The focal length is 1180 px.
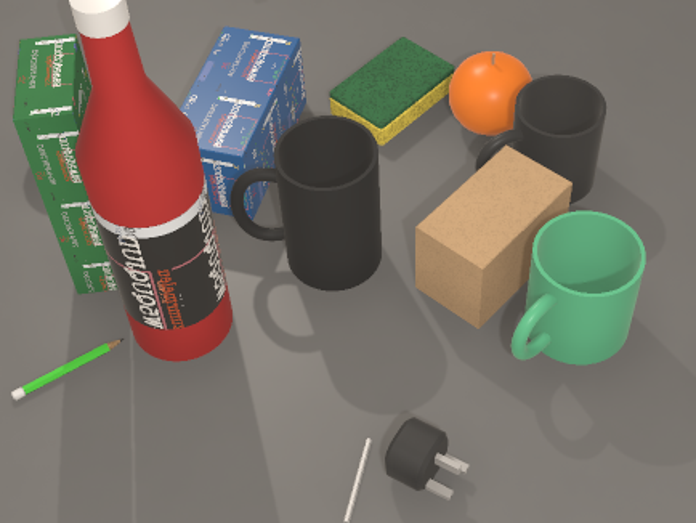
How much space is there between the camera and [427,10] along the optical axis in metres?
1.09

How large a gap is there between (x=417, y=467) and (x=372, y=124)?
327 millimetres

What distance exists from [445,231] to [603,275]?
0.13m

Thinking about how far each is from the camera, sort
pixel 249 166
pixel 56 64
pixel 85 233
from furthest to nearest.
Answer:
1. pixel 249 166
2. pixel 85 233
3. pixel 56 64

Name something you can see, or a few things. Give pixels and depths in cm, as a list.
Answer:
- box (52, 151): 78.1 cm
- bottle (146, 190): 71.5 cm

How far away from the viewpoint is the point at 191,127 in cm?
73.7

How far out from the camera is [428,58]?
3.314ft

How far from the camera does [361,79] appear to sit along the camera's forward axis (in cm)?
99.8

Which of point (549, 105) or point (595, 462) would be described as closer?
point (595, 462)

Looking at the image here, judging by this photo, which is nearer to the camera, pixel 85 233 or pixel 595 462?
pixel 595 462

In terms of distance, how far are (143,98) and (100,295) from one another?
0.25 meters

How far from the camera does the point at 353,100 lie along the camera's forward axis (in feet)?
3.22

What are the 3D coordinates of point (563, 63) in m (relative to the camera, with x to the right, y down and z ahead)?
(0.188, -0.173, 1.037)

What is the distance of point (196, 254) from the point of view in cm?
78.0

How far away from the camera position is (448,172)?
0.96 m

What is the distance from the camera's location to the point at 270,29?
108.3 cm

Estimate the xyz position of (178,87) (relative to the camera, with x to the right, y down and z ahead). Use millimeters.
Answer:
(-149, -153, 1041)

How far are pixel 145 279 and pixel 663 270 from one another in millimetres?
387
